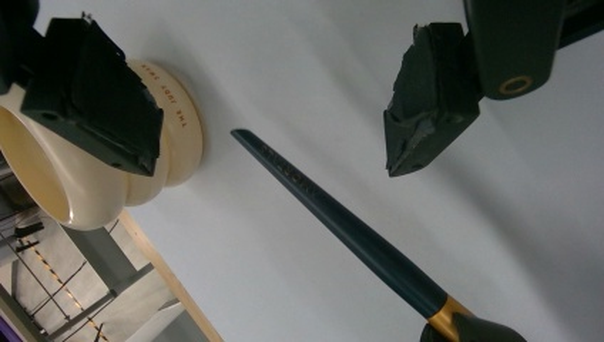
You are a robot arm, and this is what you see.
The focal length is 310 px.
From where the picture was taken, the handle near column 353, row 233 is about 11.4cm away.
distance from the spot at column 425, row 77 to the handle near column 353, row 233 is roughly 6.4cm
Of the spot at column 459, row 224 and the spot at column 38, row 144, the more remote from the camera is the spot at column 38, row 144.
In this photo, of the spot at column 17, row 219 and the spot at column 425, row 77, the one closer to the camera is the spot at column 425, row 77.
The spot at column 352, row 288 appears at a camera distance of 23.0cm.
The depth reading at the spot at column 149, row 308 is 236.2cm.
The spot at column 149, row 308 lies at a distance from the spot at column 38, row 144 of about 258.7cm.
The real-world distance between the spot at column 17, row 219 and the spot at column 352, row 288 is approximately 354.0cm.
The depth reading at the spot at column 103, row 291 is 280.6cm.
